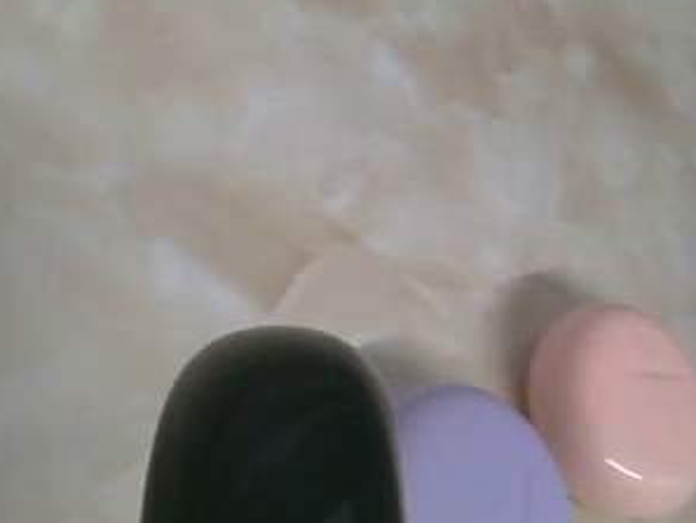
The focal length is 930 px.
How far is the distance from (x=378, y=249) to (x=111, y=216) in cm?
6.3

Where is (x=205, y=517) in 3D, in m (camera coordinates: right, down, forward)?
(-0.010, 0.017, 0.062)

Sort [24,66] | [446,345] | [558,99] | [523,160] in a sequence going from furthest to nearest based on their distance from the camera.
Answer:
[558,99] > [523,160] > [446,345] > [24,66]

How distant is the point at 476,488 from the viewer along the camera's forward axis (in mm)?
169

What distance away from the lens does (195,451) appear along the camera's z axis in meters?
0.07

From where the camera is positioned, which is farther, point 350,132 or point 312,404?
point 350,132

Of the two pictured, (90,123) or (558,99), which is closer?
(90,123)

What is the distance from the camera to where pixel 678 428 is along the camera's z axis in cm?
21.2

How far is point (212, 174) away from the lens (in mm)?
184

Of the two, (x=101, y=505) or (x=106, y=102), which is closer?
(x=101, y=505)

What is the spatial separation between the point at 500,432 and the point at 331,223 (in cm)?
5.6

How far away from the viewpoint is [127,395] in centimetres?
15.5

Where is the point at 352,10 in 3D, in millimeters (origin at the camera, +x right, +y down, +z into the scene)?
(1, -61, 228)

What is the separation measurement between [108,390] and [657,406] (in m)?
0.12

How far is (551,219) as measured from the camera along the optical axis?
0.807 ft

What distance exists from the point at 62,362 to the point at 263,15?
0.320ft

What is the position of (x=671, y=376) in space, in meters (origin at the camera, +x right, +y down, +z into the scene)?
(0.073, 0.026, 0.216)

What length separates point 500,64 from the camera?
0.26m

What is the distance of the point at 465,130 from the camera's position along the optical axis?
23.7 centimetres

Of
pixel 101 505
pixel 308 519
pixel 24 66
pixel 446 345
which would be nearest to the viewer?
pixel 308 519

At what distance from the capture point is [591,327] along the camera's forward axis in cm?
21.0

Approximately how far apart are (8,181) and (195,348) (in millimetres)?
44

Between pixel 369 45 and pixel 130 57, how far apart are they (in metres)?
0.07
